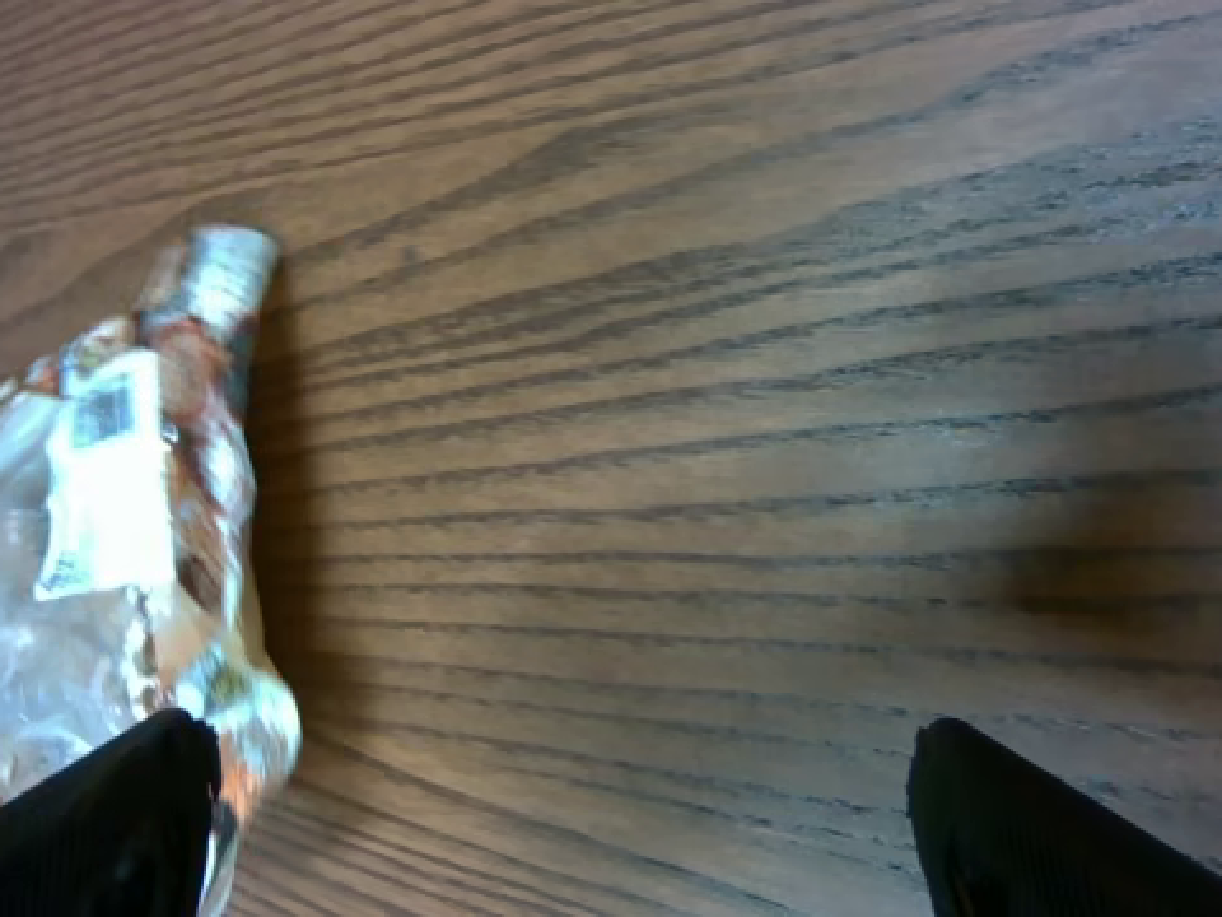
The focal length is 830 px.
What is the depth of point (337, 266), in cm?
17.5
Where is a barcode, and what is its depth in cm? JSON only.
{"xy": [105, 411], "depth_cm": 17.3}
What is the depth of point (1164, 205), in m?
0.105
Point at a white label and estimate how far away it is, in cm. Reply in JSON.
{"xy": [110, 551], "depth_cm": 17.0}
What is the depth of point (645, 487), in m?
0.144
